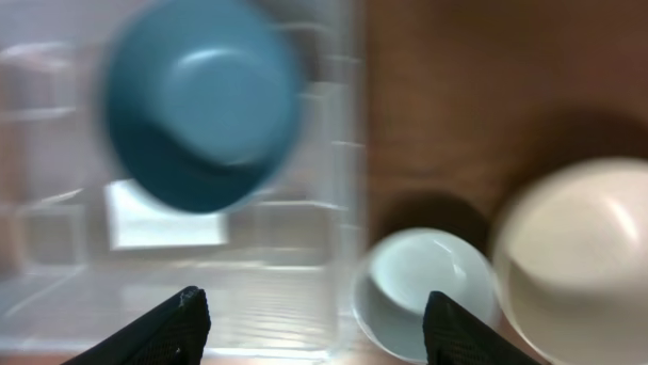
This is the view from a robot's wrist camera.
the blue bowl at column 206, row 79 offset above or below gripper aim (wrist camera): 0.03 m up
the blue bowl lateral offset relative to the gripper: 0.10 m to the left
the blue bowl forward distance from tips along the gripper's pointing direction: 0.27 m
